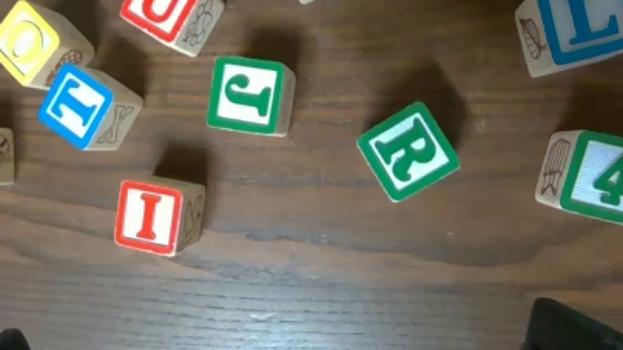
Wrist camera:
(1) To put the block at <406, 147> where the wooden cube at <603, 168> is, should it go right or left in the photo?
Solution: Right.
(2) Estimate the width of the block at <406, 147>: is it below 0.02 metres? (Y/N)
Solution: N.
